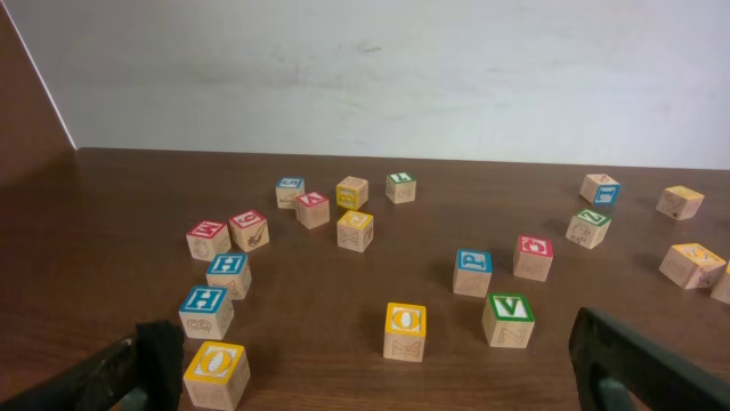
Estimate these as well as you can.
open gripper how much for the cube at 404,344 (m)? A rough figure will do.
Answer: roughly 0.03 meters
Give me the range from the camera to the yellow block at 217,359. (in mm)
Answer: Roughly 253 millimeters.
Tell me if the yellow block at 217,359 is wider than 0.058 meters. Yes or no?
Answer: no
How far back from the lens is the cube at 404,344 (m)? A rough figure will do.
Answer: 0.28 meters.
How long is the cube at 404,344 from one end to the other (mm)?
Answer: 43 millimeters end to end.
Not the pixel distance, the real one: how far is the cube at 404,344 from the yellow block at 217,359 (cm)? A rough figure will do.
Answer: Estimated: 13 centimeters.
